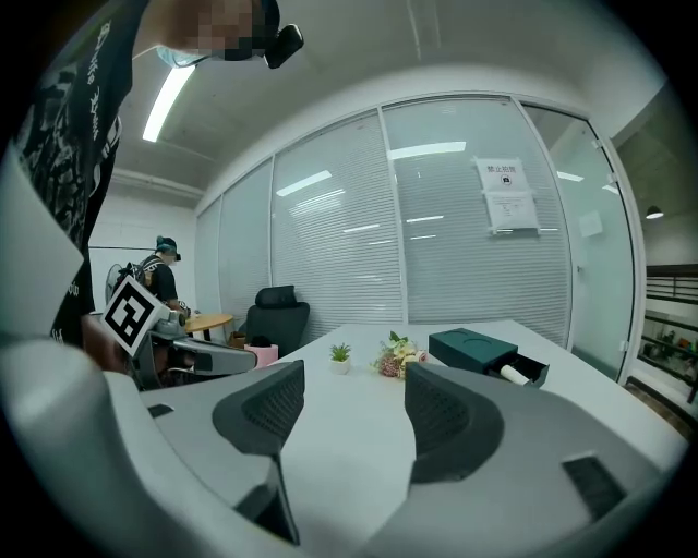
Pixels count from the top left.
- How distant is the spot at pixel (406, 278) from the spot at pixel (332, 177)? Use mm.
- I'd say 938 millimeters.
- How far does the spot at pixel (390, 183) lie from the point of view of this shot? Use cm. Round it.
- 96 centimeters from the camera.
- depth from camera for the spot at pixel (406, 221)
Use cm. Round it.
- Around 94 centimeters.
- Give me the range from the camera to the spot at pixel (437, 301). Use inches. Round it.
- 35 inches from the camera.
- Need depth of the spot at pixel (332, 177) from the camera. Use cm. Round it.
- About 113 centimeters from the camera.
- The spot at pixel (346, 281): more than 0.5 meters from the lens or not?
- yes
